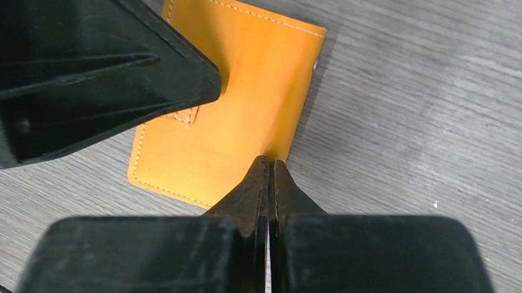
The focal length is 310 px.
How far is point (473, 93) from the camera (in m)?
0.133
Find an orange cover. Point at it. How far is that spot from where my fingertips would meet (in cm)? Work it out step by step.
Where the fingertips would meet: at (269, 166), depth ≈ 14.9 cm
Orange cover: at (199, 145), depth ≈ 15.6 cm
Ahead = object depth − fingertip depth = 15.6 − 14.9 = 0.7 cm
Right of the fingertips ≈ -3.6 cm
Down from the fingertips ≈ -1.0 cm
Total distance = √(ahead² + right² + down²) = √(0.7² + (-3.6)² + (-1.0)²) = 3.8 cm
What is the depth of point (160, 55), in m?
0.111
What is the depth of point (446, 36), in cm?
13.0
